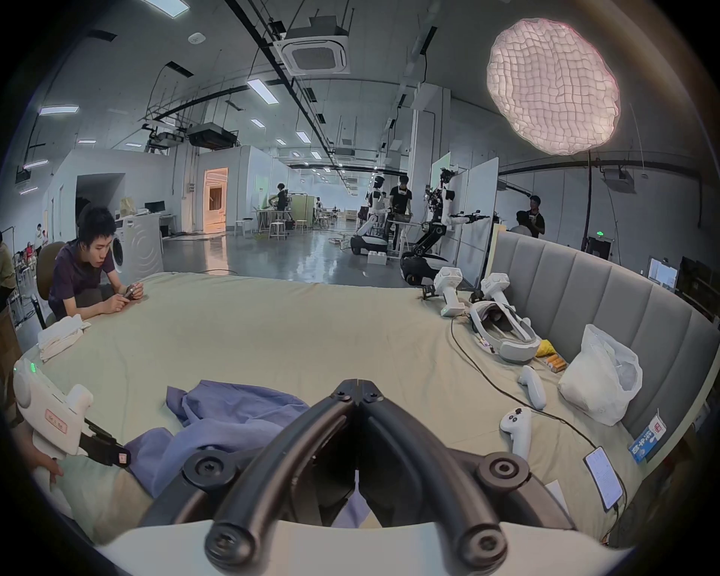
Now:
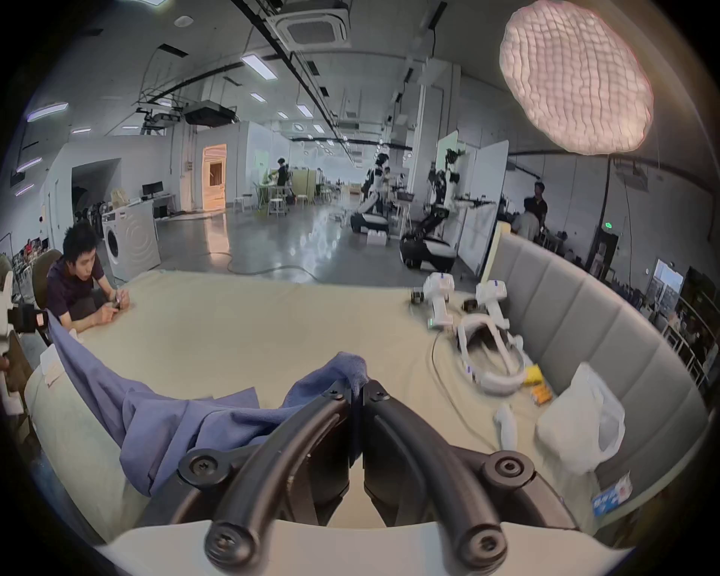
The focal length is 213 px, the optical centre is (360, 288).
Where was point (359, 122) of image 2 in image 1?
[355, 149]
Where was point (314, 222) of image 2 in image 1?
[313, 246]
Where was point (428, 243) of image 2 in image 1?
[427, 259]
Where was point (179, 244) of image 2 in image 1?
[181, 262]
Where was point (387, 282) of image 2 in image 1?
hidden
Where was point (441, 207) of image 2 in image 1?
[438, 224]
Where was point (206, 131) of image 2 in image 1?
[208, 154]
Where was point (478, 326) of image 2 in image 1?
[489, 307]
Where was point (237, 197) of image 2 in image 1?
[238, 221]
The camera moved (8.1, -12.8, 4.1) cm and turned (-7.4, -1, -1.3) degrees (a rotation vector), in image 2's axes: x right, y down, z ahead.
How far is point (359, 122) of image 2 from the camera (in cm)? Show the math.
Match in image 1: (355, 149)
Lens distortion: too large to triangulate
Estimated depth ≈ 554.9 cm
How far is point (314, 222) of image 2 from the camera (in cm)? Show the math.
Match in image 1: (313, 246)
Lens distortion: small
Corrected for the turn = (313, 246) rotated by (7.4, 1, 1.3) degrees = (317, 216)
Disparity in y = 216 − 222 = -6 px, too small to triangulate
Estimated depth ≈ 443.0 cm
